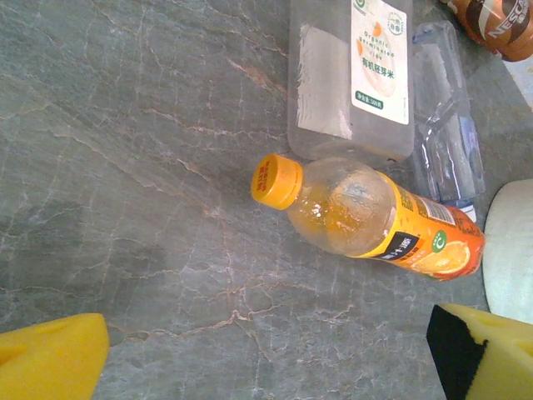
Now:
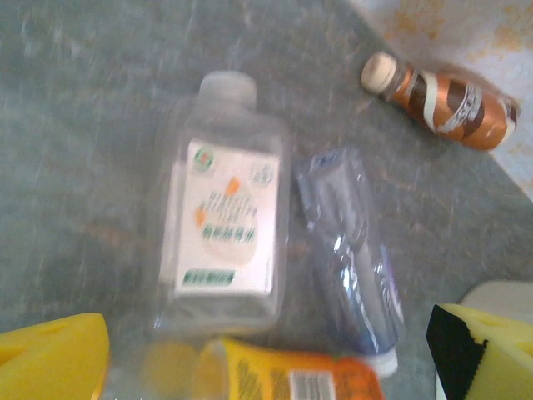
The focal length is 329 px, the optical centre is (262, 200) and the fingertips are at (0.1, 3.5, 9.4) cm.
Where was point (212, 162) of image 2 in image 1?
[365, 2]
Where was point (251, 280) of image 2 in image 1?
[394, 110]
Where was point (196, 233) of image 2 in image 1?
[359, 61]
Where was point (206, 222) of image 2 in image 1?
[364, 54]
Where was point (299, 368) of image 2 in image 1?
[423, 198]
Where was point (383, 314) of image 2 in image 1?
[466, 171]
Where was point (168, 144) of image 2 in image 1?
out of view
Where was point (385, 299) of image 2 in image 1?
[468, 159]
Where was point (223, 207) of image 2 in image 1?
[372, 46]
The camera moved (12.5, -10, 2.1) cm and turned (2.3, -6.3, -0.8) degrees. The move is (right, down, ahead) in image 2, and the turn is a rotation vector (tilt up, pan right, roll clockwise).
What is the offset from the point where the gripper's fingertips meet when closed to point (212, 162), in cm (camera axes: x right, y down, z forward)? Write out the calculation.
In image 1: (365, 2)
Lens distortion: small
With the camera's turn undone = (365, 2) rotated by (-2.3, 6.3, 0.8) degrees = (406, 14)
Parallax in x = 406 - 212 = 194 px
Pixels from centre = 406 - 262 = 144 px
Depth = (focal length * move right - pixels from centre * move ahead) / parallax = (329 * 12.5 - 144 * 2.1) / 194 = (4112.5 - 302.4) / 194 = 3810.1 / 194 = 19.6 cm
Right of the camera = (x - centre x) * depth / focal length = (212 - 262) * 19.6 / 329 = -3.0 cm
Down from the camera = (y - centre y) * depth / focal length = (162 - 200) * 19.6 / 329 = -2.3 cm
Offset = (right, down, depth) - fingertips = (-3.0, -2.3, 19.6) - (0.1, 3.5, 9.4) = (-3.1, -5.8, 10.2) cm
Would the fingertips close on that exact spot? no
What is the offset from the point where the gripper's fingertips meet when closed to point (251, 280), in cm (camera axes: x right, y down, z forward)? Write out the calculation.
In image 1: (394, 110)
Lens distortion: small
With the camera's turn undone = (394, 110) rotated by (-2.3, 6.3, 0.8) degrees = (438, 122)
Parallax in x = 438 - 251 = 187 px
Pixels from centre = 438 - 262 = 176 px
Depth = (focal length * move right - pixels from centre * move ahead) / parallax = (329 * 12.5 - 176 * 2.1) / 187 = (4112.5 - 369.6) / 187 = 3742.9 / 187 = 20.0 cm
Right of the camera = (x - centre x) * depth / focal length = (251 - 262) * 20.0 / 329 = -0.7 cm
Down from the camera = (y - centre y) * depth / focal length = (280 - 200) * 20.0 / 329 = 4.9 cm
Offset = (right, down, depth) - fingertips = (-0.7, 4.9, 20.0) - (0.1, 3.5, 9.4) = (-0.8, 1.4, 10.6) cm
Would the fingertips close on that exact spot? no
